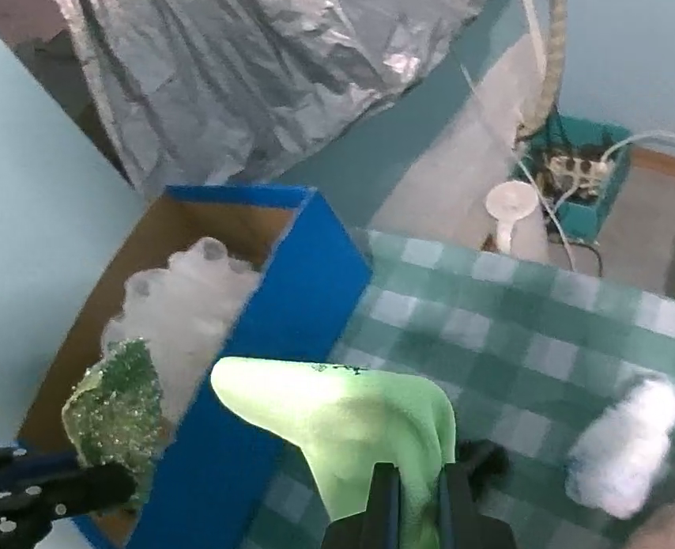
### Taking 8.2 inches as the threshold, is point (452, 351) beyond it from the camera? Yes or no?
yes

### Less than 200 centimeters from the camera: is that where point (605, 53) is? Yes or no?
yes

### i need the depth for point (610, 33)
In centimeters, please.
94.8 centimeters

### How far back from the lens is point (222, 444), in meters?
0.313 meters

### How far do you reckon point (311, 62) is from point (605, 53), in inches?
33.7 inches

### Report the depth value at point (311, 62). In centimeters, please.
59.0 centimeters

